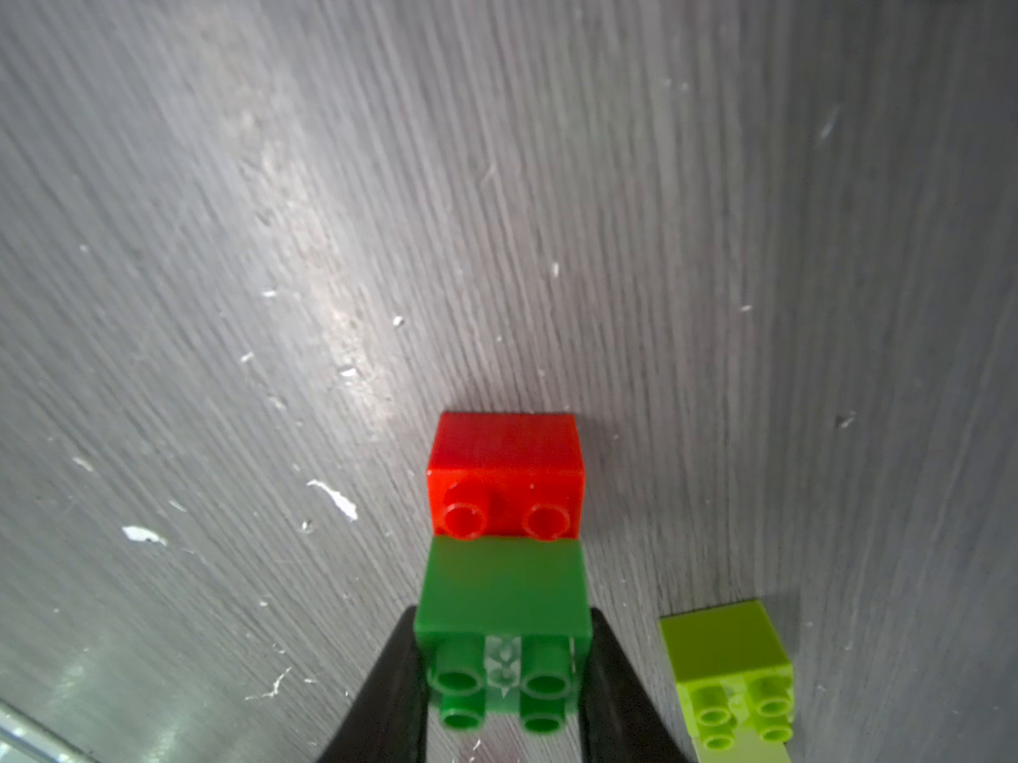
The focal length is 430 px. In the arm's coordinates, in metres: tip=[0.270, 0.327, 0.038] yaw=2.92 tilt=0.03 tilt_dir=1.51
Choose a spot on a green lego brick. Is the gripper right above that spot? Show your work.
Green lego brick: pixel (504, 615)
Where the gripper would land: (518, 628)
Offset right in the image ≈ -0.002 m
Offset up in the image ≈ 0.018 m
Image right, in the arm's axes = (cos(yaw), sin(yaw)) = (cos(2.92), sin(2.92)) = (-0.976, 0.220)
Image up, in the arm's axes = (-sin(yaw), cos(yaw)) = (-0.220, -0.976)
Move = offset right × image right + offset up × image up = -0.002 × (-0.976, 0.220) + 0.018 × (-0.220, -0.976) = (-0.002, -0.018) m
New position = tip + move = (0.270, 0.327) + (-0.002, -0.018) = (0.268, 0.309) m
Distance to move = √((-0.002)² + (-0.018)²) = 0.018 m
Lined up (within 0.02 m)? 0.018 < 0.02, so yes
